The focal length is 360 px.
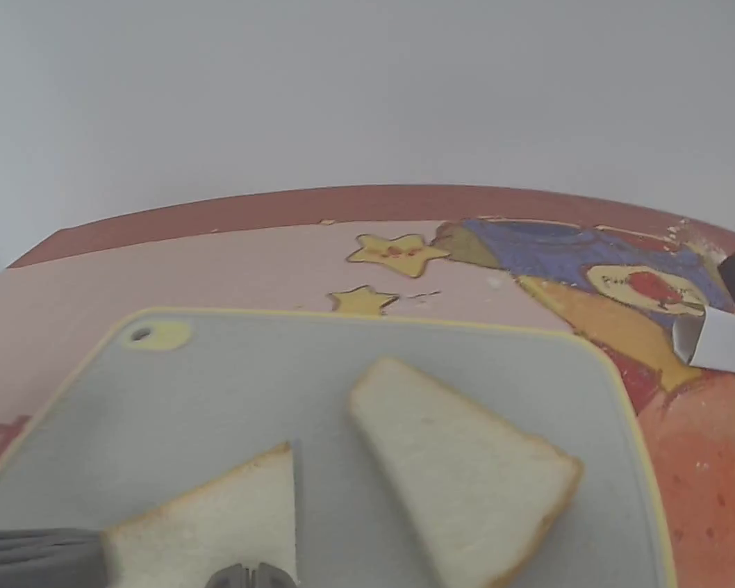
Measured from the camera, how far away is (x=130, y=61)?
321mm

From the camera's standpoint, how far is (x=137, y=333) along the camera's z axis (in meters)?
0.21

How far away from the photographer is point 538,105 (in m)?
0.36

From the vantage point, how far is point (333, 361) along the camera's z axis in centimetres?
18.4

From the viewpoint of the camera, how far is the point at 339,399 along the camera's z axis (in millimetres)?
161

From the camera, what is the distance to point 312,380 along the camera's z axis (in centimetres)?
17.1

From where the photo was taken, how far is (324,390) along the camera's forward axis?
0.17m
